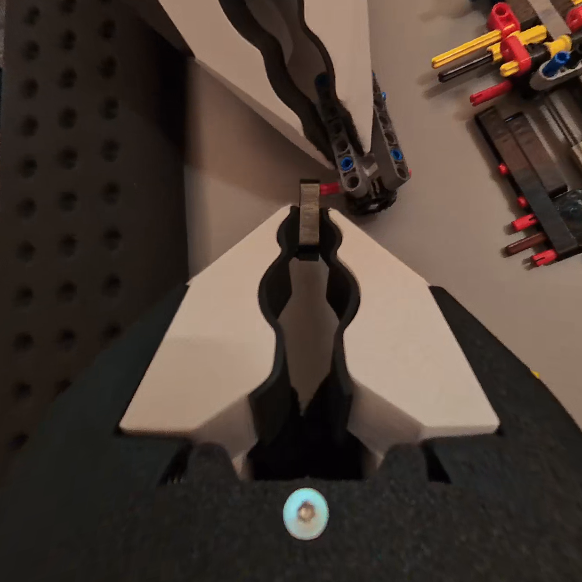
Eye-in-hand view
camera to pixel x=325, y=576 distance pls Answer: I'd estimate 1.9 inches.
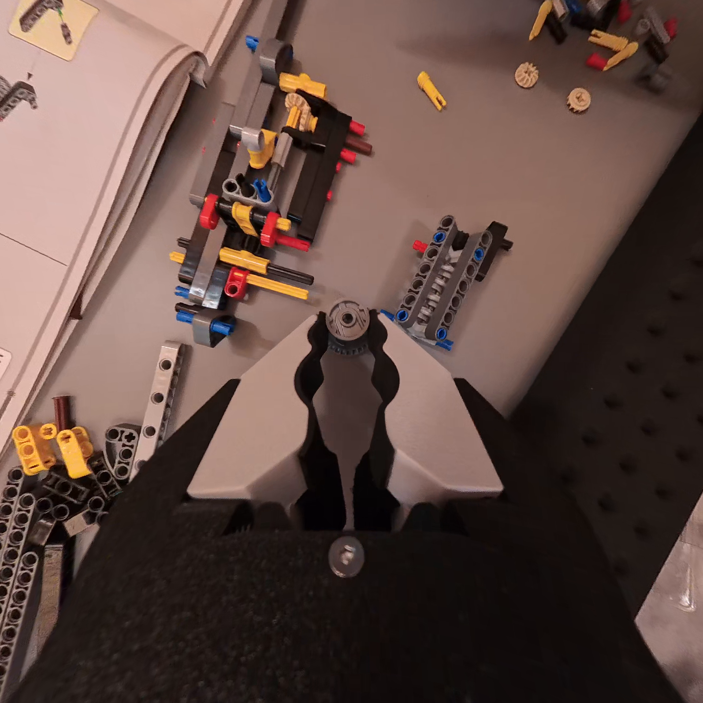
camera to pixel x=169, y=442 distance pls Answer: I'd estimate 2.9 inches.
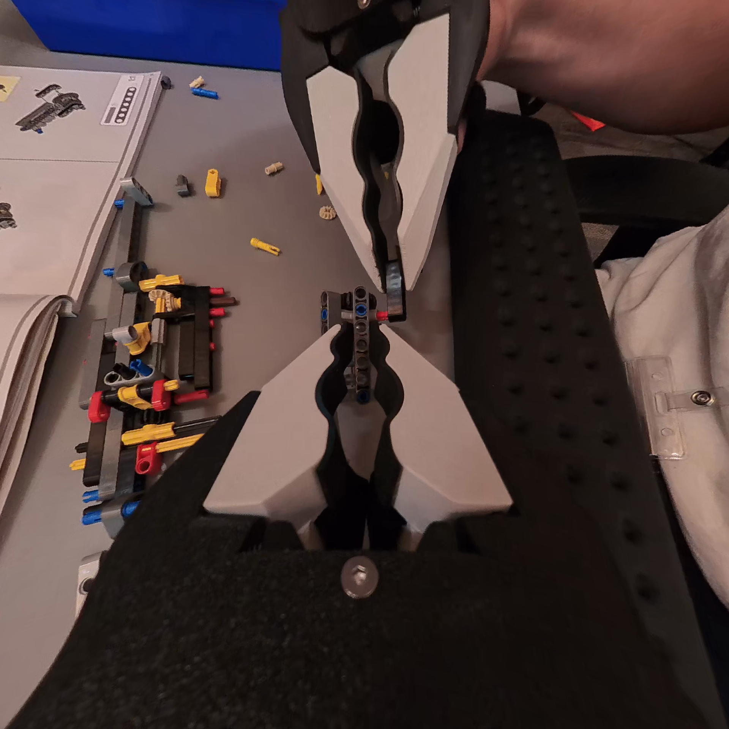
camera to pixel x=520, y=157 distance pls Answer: I'd estimate 10.0 inches.
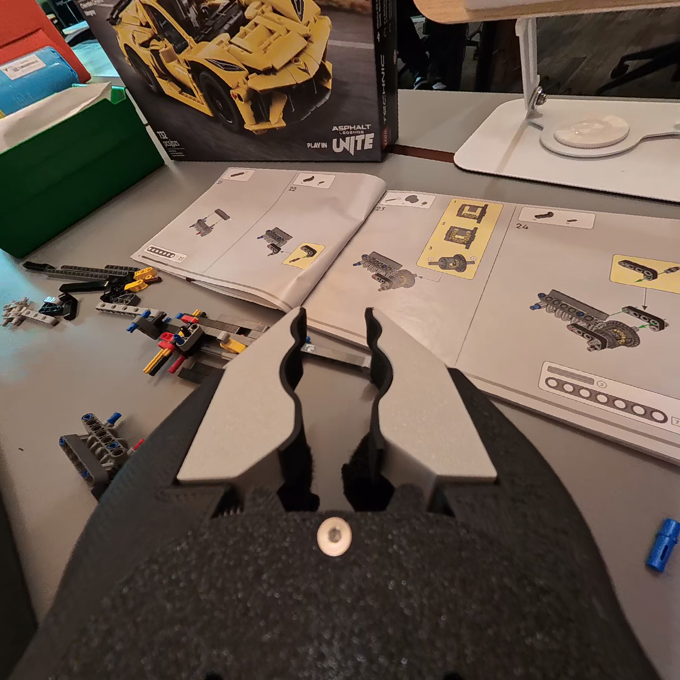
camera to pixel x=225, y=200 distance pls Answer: I'd estimate 14.8 inches.
